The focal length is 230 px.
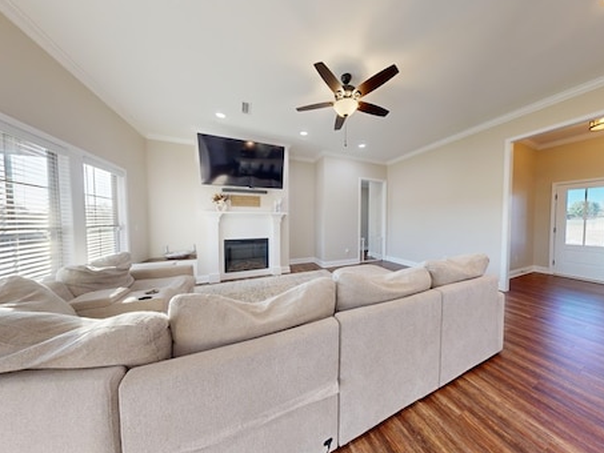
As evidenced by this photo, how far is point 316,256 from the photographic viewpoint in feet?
18.2

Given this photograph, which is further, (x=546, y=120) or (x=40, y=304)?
(x=546, y=120)

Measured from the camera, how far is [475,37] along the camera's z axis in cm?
185

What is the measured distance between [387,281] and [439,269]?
545mm

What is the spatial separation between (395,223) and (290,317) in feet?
16.3

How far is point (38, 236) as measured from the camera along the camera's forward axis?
2.14m

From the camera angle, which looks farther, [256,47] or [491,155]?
[491,155]

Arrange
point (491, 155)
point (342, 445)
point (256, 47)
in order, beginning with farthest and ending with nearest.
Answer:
point (491, 155)
point (256, 47)
point (342, 445)

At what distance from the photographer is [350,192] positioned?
531 cm

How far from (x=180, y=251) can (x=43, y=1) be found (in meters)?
3.29

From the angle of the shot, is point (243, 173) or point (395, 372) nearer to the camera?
point (395, 372)

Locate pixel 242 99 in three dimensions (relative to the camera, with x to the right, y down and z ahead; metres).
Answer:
(-0.71, -1.61, 3.01)

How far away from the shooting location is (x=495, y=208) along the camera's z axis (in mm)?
3430

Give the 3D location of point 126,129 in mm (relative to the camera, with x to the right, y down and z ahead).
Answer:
(-2474, -1397, 3595)

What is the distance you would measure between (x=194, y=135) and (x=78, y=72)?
1.78m

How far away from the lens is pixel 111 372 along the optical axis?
0.86 m

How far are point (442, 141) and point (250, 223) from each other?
157 inches

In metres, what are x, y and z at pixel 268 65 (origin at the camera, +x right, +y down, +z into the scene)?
(-0.30, -1.60, 2.35)

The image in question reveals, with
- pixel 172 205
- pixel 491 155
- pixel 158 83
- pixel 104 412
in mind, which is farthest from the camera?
pixel 172 205

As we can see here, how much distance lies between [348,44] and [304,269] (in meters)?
3.86

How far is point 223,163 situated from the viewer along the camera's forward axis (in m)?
4.14

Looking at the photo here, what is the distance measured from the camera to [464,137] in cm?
389

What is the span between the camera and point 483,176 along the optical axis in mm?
3605
